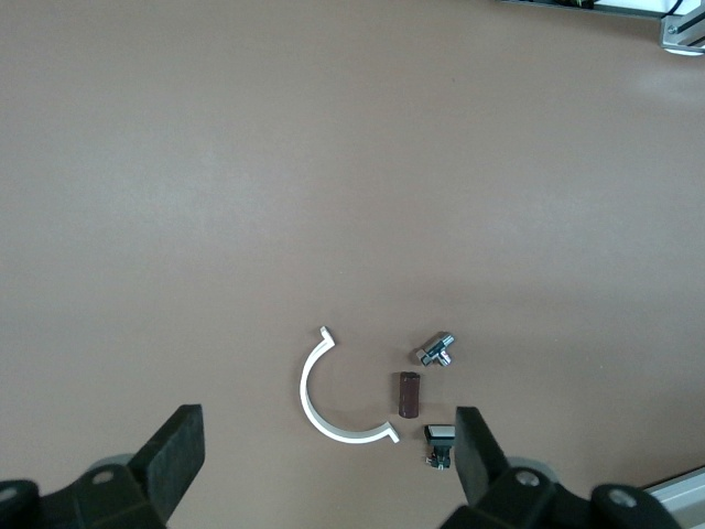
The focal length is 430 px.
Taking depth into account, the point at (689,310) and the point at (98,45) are 94.9 cm apart.
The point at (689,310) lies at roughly 65.9 cm from the camera.
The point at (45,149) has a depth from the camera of 58.4 cm.
